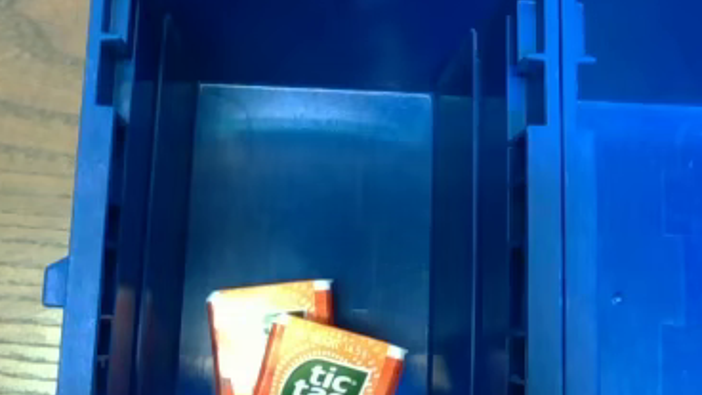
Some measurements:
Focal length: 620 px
Q: Do you think the spot at (138,4) or the spot at (338,195) is closer to the camera?
A: the spot at (338,195)
B: the spot at (138,4)
A: B
Q: Say how far the spot at (527,42) is from the spot at (338,195).
A: 18 cm
B: 9 cm
A: B
Q: Estimate the real-world distance between the spot at (697,342) and the spot at (138,4).
A: 31 cm
B: 19 cm
C: 12 cm
A: B
Q: The spot at (386,262) nearer to the lens than the spot at (527,42)?
A: Yes
B: No
A: B
Q: Report the depth value at the spot at (697,342).
A: 21 cm
B: 34 cm
A: A
Q: Work out how far the spot at (634,191) is from the camera's viewpoint.
A: 15 cm
B: 45 cm
C: 21 cm
D: 31 cm
A: C
